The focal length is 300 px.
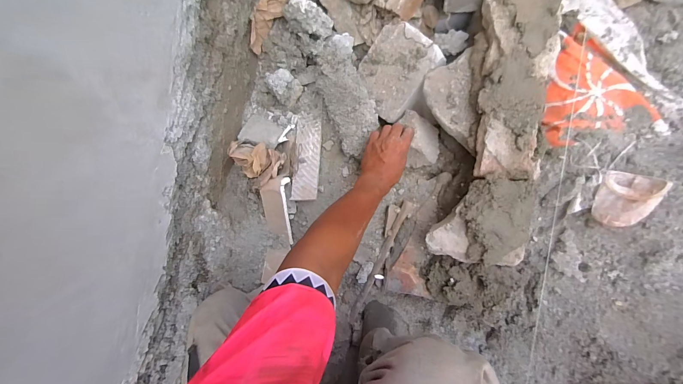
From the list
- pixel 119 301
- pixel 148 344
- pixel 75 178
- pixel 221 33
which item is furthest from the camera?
pixel 221 33

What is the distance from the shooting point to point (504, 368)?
1.860 feet

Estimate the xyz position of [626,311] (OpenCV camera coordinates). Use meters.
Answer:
(0.470, 0.198, 0.490)

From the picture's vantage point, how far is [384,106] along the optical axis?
2.091ft

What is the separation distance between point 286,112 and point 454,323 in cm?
58.6

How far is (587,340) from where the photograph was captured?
50.7 centimetres

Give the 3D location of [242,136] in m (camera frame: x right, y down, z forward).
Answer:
(-0.211, -0.117, 0.630)

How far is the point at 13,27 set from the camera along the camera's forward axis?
10.18 inches

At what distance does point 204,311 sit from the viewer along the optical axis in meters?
0.52

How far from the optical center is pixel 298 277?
1.016 feet

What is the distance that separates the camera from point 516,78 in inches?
19.03

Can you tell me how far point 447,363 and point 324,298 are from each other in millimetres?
130

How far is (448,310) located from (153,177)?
617 mm

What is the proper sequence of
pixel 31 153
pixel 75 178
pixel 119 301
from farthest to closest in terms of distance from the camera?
pixel 119 301 → pixel 75 178 → pixel 31 153

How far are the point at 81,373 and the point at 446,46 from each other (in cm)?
79.4

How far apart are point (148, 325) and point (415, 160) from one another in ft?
1.85

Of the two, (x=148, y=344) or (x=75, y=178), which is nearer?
(x=75, y=178)

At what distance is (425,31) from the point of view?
636 millimetres

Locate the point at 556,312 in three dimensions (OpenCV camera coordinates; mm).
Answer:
(381, 213, 527)

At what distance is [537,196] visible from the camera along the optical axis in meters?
0.55

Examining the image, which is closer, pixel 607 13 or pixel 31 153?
pixel 31 153

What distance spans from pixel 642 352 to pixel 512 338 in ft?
0.59

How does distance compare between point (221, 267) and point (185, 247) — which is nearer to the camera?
point (185, 247)
